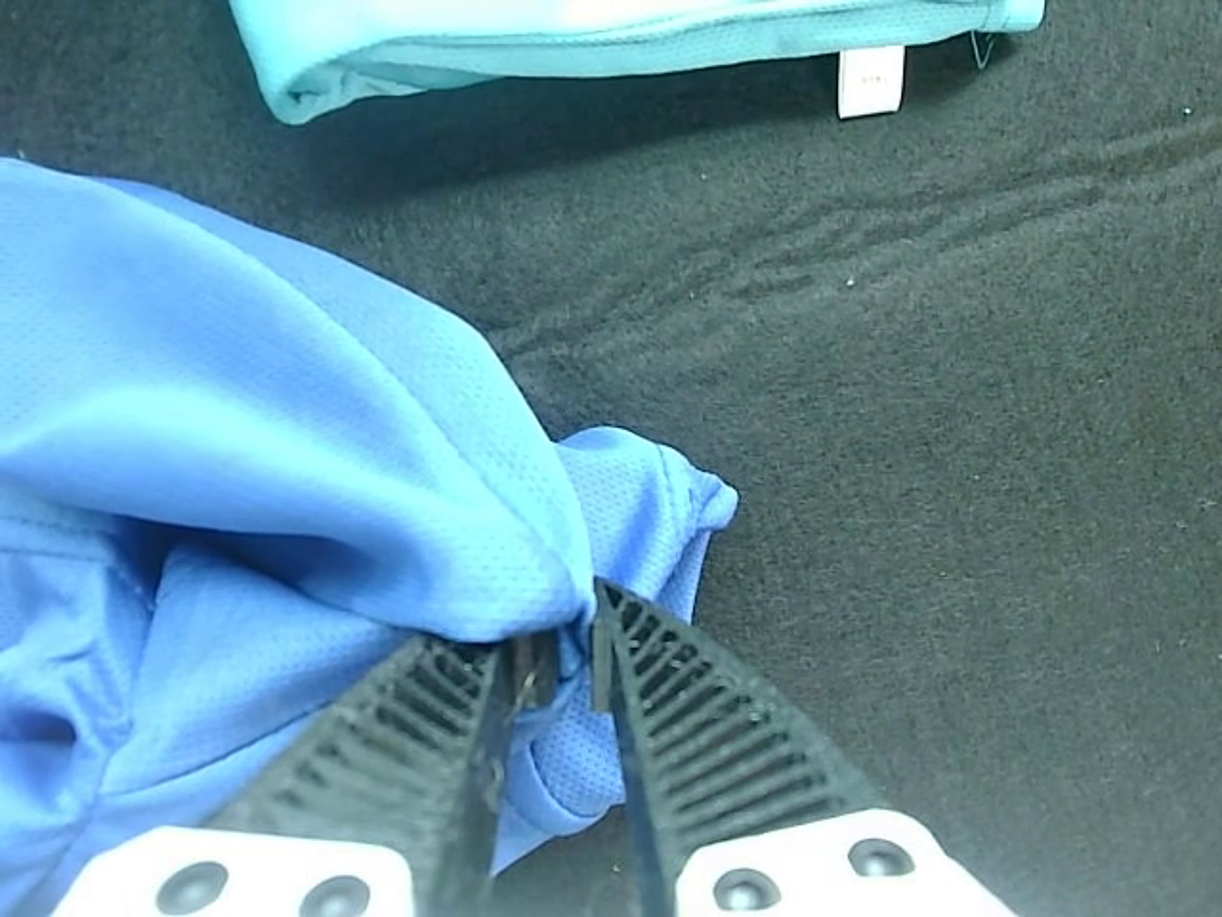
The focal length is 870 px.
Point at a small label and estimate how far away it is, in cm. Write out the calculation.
Location: (871, 75)
Edges: (839, 83), (902, 83)
Size in the image = 902 - 839 = 63 px
Real size: about 1.4 cm
Distance = focal length * real size / size in the image = 870 * 1.4 / 63 = 19.3 cm
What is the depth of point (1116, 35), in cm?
19.8
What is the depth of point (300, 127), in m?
0.187
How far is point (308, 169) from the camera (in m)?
0.187
